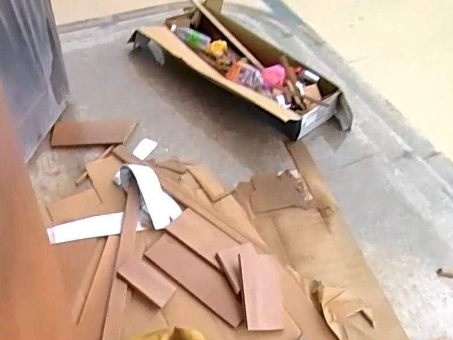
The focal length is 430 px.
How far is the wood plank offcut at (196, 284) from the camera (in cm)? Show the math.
Edge pixels: (151, 245), (243, 319)
True size ≈ 39.2 cm
Size in the image = sqrt((243 - 151)^2 + (319 - 245)^2) = 118 px
Depth = focal length * true size / size in the image = 430 * 39.2 / 118 = 142.8 cm
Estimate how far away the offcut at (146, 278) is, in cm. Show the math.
Edge pixels: (123, 262), (170, 298)
True size ≈ 19.7 cm
Size in the image = sqrt((170 - 123)^2 + (298 - 262)^2) = 59 px
Depth = focal length * true size / size in the image = 430 * 19.7 / 59 = 143.6 cm
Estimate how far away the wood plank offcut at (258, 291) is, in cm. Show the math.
Edge pixels: (257, 253), (265, 331)
True size ≈ 25.0 cm
Size in the image = sqrt((265 - 257)^2 + (331 - 253)^2) = 78 px
Depth = focal length * true size / size in the image = 430 * 25.0 / 78 = 137.8 cm
